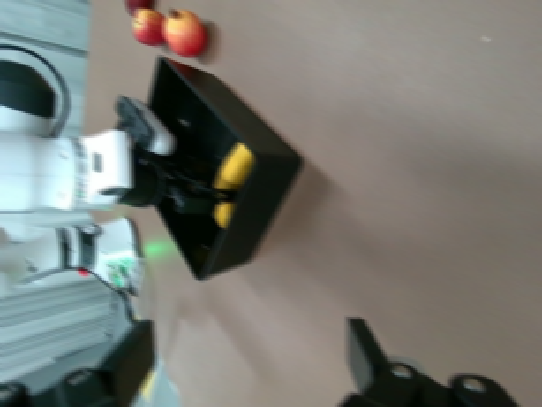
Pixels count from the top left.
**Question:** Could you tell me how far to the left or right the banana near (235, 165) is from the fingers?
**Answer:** Seen from the wrist camera, the banana near (235, 165) is offset from the fingertips by 4.6cm to the left.

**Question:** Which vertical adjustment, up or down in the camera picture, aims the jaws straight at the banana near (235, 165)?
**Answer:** Judging by the wrist camera, the tool tip reaches alignment with the banana near (235, 165) by moving up.

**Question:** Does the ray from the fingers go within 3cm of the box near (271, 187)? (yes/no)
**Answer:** No

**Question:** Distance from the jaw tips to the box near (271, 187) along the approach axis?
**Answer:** The forward offset of the box near (271, 187) from the gripper's fingertips along the gripper's axis is 30.3cm.

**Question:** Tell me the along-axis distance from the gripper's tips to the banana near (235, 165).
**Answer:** The approach depth from the fingertips to the banana near (235, 165) is about 36.8cm.

